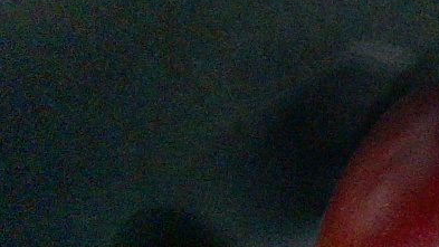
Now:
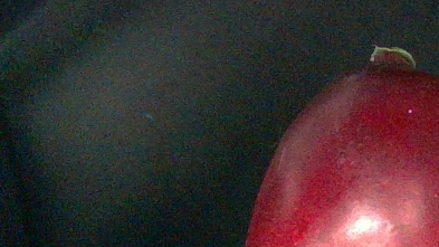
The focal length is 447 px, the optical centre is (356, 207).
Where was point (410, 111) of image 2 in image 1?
moved
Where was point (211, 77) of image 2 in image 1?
out of view
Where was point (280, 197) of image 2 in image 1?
moved
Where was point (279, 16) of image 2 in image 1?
out of view
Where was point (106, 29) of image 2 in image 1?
out of view
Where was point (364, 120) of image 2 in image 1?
moved
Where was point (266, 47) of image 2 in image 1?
out of view
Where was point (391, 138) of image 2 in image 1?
moved
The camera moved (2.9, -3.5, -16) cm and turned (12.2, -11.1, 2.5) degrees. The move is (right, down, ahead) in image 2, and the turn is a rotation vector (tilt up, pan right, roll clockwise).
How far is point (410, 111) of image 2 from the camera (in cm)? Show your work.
Same point in image 1: it moved, so can't triangulate
Estimated depth ≈ 7.3 cm
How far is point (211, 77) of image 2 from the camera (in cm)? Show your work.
Same point in image 1: out of view, so can't triangulate
Estimated depth ≈ 39.5 cm
